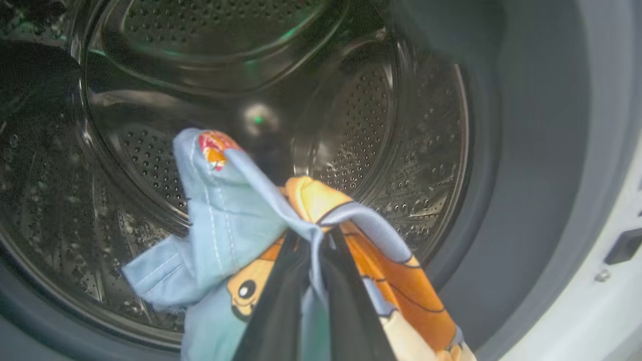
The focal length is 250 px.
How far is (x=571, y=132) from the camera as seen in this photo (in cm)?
7.8

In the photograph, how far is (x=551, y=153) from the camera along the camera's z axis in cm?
8.8

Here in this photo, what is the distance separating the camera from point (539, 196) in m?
0.100

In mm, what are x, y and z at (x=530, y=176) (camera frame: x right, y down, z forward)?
(87, 1, 99)

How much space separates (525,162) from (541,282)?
0.185ft

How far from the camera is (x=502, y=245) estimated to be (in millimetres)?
122

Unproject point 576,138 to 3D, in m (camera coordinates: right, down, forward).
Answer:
(0.084, -0.012, 0.077)

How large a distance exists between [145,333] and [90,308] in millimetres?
50

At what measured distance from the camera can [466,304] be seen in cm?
14.2

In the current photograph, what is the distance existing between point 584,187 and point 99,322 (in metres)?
0.320

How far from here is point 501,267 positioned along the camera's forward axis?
0.123 meters

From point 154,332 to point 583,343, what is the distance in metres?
0.331

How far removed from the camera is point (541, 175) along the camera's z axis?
0.096 metres

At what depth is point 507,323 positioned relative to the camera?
0.122 m

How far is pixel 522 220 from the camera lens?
110 mm

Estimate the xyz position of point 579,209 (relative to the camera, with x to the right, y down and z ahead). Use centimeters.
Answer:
(9.7, 1.3, 8.7)
